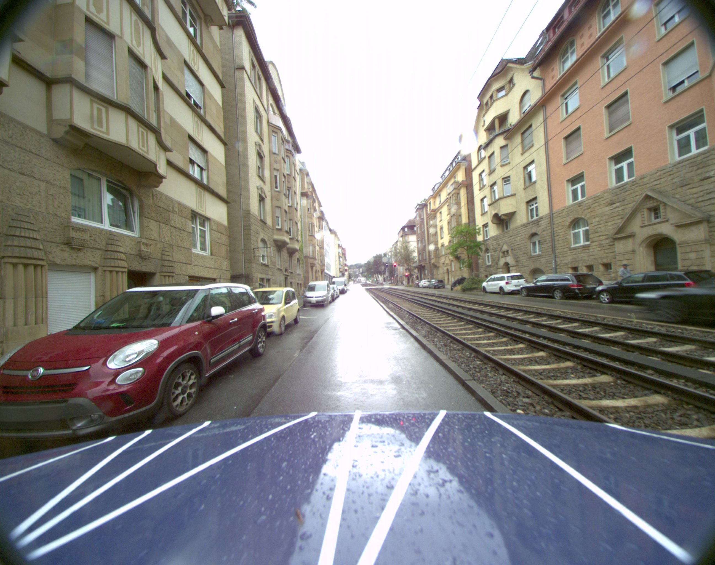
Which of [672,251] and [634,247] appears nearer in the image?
[672,251]

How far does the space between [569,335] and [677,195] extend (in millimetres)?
13477

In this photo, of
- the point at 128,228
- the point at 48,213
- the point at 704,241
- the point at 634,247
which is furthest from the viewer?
the point at 634,247

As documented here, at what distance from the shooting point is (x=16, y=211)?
200 inches

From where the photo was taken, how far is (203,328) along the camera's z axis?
3.76m

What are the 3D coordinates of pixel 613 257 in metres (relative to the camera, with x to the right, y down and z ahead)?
(16.08, -1.75, 15.86)

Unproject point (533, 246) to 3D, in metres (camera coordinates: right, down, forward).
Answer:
(16.33, -3.61, 23.44)

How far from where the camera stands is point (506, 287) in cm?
1944

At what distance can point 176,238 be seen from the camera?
9.59m

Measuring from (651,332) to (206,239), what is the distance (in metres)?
15.9

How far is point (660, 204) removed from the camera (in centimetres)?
1312

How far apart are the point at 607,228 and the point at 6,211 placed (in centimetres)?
2554

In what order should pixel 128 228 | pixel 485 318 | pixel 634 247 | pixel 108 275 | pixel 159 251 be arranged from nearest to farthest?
pixel 108 275 → pixel 128 228 → pixel 159 251 → pixel 485 318 → pixel 634 247

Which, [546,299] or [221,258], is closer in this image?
[221,258]

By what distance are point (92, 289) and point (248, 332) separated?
502 cm

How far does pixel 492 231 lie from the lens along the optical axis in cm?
2975

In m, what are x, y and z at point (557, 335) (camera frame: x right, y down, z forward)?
(5.37, 1.36, 6.80)

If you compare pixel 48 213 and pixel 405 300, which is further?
pixel 405 300

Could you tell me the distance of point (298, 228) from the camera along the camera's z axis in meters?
26.5

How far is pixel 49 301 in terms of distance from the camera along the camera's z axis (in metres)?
5.69

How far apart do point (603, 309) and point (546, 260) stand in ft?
40.1

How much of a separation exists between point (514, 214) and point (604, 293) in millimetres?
16131

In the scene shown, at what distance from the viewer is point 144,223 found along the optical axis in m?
8.16
